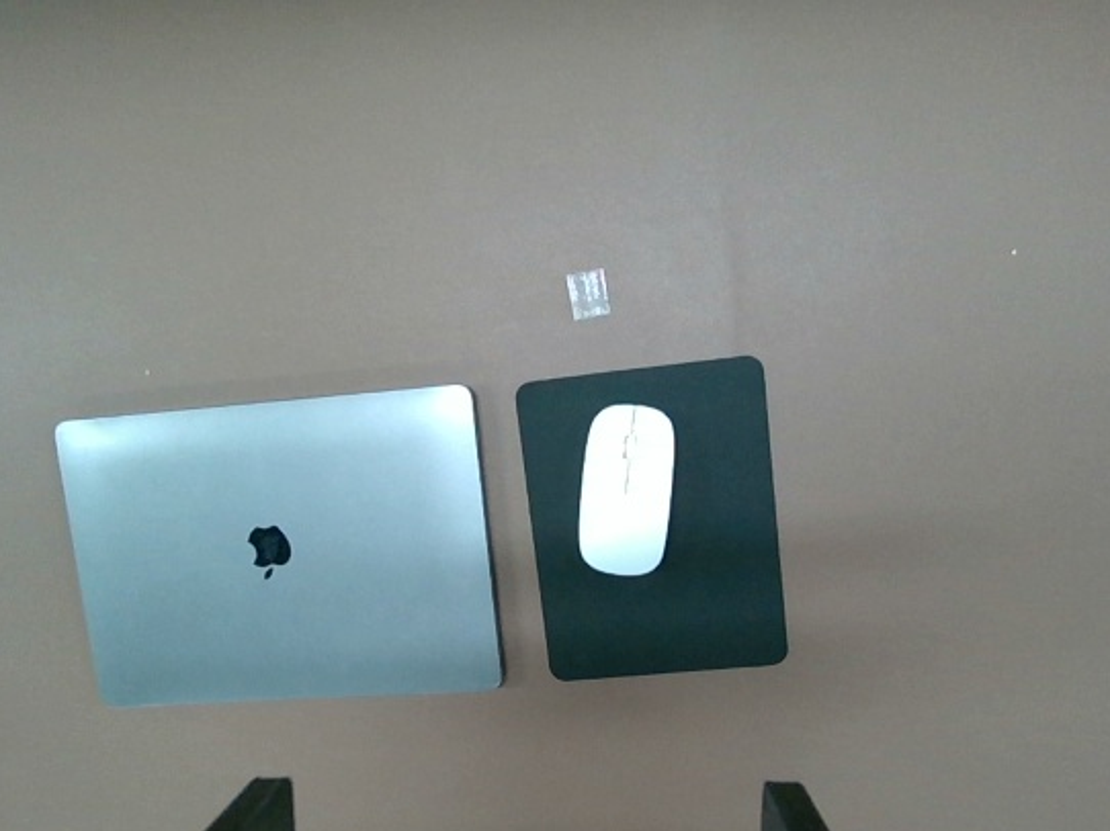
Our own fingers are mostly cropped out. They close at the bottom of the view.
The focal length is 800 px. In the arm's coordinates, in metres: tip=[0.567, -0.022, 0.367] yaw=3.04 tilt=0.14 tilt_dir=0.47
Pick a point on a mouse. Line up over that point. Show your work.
Mouse: at (625, 496)
Spot straight below the gripper: (627, 507)
Gap right in the image ≈ -0.002 m
Gap up in the image ≈ 0.007 m
Image right, in the arm's axes = (cos(yaw), sin(yaw)) = (cos(3.04), sin(3.04)) = (-0.995, 0.101)
Image up, in the arm's axes = (-sin(yaw), cos(yaw)) = (-0.101, -0.995)
Move = gap right × image right + gap up × image up = -0.002 × (-0.995, 0.101) + 0.007 × (-0.101, -0.995) = (0.001, -0.007) m
New position = tip + move = (0.567, -0.022) + (0.001, -0.007) = (0.568, -0.029) m
Distance to move = √(0.001² + (-0.007)²) = 0.007 m
Lined up before moving (within 0.02 m)? 0.007 < 0.02, so yes
